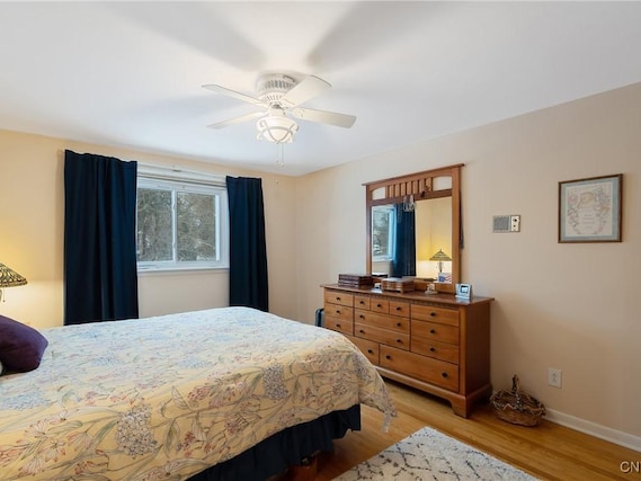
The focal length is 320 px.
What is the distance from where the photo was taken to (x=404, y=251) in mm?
3355

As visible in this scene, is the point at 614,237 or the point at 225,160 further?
the point at 225,160

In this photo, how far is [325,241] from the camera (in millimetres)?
4308

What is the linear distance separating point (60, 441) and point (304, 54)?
76.6 inches

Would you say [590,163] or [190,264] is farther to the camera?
[190,264]

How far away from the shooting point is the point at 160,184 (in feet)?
11.8

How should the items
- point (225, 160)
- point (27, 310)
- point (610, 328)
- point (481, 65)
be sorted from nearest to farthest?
1. point (481, 65)
2. point (610, 328)
3. point (27, 310)
4. point (225, 160)

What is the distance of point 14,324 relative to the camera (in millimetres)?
1562

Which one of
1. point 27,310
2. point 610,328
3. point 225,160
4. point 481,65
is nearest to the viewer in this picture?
point 481,65

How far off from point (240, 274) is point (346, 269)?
1.33 metres

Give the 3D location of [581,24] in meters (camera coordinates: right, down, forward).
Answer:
(1.21, -1.01, 1.57)

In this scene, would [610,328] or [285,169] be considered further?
[285,169]

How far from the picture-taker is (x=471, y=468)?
1.90 m

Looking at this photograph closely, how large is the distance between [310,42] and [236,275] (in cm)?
294

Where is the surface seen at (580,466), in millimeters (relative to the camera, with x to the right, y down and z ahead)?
(1507, 1317, 1956)

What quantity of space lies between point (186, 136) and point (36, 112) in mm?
1090

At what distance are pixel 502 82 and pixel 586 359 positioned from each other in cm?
196

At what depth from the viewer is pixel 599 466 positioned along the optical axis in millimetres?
1960

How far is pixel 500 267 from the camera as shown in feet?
9.02

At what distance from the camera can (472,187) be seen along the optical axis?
2.91 m

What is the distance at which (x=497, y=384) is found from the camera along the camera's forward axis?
8.96 ft

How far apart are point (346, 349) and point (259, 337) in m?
0.54

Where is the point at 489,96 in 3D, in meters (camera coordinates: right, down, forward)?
(1.16, -0.99, 2.28)
